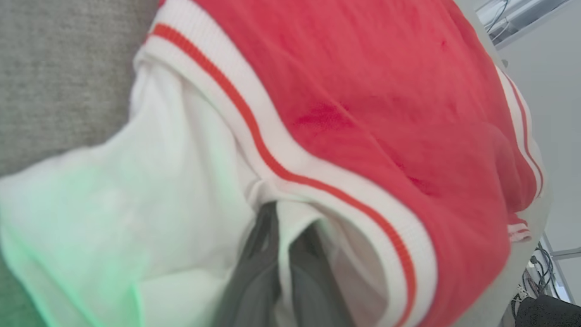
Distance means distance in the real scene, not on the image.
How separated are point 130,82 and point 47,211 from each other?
1.45 inches

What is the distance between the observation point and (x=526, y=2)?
3.658 feet

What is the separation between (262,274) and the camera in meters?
0.067

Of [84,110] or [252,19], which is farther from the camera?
[252,19]

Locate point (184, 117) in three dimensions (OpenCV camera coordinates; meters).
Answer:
(-0.026, -0.011, 0.077)

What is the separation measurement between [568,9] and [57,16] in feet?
4.758

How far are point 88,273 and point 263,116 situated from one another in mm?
56

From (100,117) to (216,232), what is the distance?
3.9cm

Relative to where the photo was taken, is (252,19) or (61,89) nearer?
(61,89)

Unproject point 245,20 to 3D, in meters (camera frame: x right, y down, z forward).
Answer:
(-0.013, -0.042, 0.091)

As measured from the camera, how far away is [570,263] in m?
1.057

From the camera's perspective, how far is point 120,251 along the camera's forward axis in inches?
2.50

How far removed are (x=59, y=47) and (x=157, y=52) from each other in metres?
0.022

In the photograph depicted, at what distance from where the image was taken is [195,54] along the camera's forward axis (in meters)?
0.081

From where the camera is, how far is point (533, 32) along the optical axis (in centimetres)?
110.4

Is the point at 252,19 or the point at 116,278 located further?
the point at 252,19

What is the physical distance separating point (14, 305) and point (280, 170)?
65 millimetres

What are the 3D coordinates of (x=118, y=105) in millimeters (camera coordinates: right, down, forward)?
(-43, -14, 76)

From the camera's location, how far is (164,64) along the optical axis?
78mm

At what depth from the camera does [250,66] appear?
0.089m

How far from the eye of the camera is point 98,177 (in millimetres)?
65
